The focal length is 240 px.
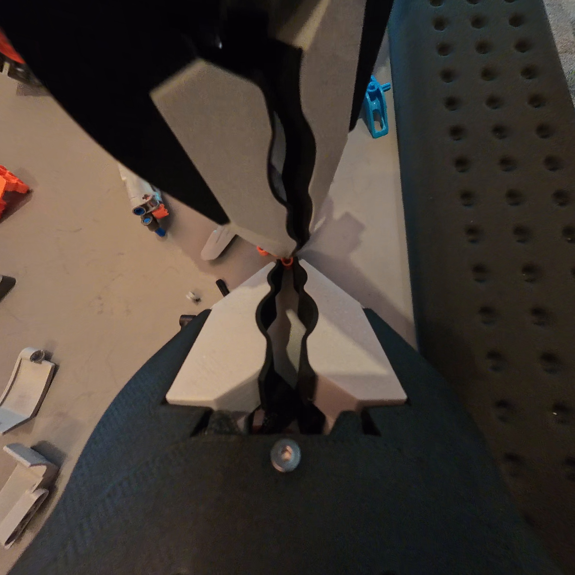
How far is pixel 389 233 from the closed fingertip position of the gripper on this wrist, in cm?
6.8

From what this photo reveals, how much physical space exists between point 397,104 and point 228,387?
0.680ft

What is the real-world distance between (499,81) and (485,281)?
0.129 meters

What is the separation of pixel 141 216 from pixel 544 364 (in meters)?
0.229

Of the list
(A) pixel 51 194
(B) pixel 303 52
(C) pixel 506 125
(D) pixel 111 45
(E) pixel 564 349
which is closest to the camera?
(D) pixel 111 45

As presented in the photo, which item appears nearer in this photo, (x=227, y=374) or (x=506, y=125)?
(x=227, y=374)

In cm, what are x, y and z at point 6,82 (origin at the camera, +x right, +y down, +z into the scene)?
(-23.9, -17.5, 20.5)

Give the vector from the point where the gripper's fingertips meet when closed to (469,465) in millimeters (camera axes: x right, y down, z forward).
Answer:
(38, 53, -101)

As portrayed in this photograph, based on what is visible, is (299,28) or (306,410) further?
(306,410)

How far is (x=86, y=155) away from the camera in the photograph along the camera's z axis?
0.184 m

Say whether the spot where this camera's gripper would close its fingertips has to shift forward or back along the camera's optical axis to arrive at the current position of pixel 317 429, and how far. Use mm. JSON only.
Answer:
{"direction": "back", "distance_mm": 19}

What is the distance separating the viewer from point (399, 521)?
41mm

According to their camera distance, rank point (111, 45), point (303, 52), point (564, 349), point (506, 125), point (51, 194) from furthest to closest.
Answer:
point (51, 194) → point (506, 125) → point (564, 349) → point (303, 52) → point (111, 45)

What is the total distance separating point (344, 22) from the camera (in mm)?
62

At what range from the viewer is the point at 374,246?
153 millimetres

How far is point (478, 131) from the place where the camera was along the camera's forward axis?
0.142 meters

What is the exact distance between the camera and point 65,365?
0.150m

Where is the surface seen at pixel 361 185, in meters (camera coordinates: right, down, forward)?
(0.050, -0.069, 0.163)

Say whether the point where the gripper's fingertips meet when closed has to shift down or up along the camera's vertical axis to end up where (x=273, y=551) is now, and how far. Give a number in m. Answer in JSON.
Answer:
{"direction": "down", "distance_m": 0.057}

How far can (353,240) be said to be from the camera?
0.155 m

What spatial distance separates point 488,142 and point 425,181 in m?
0.041

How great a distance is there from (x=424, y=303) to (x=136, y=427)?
0.137 metres

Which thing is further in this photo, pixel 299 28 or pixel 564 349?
pixel 564 349

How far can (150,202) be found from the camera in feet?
0.474

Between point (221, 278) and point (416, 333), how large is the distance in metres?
0.123

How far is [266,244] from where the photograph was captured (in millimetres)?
110

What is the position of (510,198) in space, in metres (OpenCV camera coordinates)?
(0.123, -0.049, 0.133)
